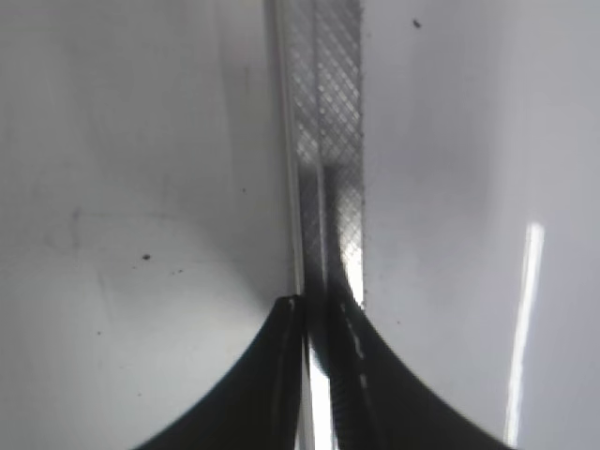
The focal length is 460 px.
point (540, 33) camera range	11 centimetres
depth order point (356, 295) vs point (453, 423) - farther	Point (356, 295)
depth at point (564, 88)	12 centimetres
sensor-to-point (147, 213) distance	11 centimetres
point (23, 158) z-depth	11 centimetres
